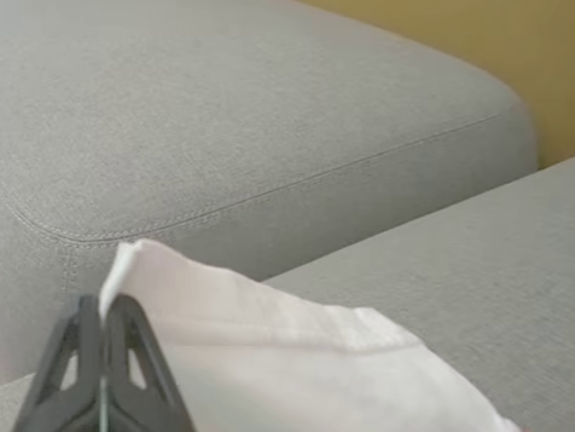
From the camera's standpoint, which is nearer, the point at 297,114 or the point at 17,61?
the point at 297,114

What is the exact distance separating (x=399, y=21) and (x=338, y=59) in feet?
0.701

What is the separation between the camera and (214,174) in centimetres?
48.6

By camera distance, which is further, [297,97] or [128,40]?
[128,40]

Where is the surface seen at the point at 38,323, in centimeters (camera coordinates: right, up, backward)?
(-19.1, -8.4, -43.1)

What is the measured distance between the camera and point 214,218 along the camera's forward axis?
1.534ft

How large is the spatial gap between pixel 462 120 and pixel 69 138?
36.9cm

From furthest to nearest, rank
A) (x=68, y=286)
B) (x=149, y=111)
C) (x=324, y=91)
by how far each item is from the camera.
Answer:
(x=324, y=91), (x=149, y=111), (x=68, y=286)

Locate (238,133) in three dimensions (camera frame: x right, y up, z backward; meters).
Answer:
(-0.043, 0.071, -0.528)

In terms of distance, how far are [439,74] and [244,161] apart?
27.2 centimetres

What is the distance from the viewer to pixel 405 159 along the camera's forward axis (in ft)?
1.913

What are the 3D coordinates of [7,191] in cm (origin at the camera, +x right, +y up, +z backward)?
(-23.1, 2.4, -46.3)

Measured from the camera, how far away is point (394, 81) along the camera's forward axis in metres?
0.648

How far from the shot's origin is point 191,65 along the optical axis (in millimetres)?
619

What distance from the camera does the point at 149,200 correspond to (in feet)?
1.477

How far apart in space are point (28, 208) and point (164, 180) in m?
0.112

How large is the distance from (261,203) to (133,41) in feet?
0.974

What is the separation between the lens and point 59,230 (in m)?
0.426

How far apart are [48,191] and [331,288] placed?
0.785 ft

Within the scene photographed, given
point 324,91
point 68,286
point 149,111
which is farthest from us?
point 324,91

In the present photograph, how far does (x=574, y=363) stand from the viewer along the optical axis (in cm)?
30.2

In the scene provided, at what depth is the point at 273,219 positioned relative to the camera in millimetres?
498
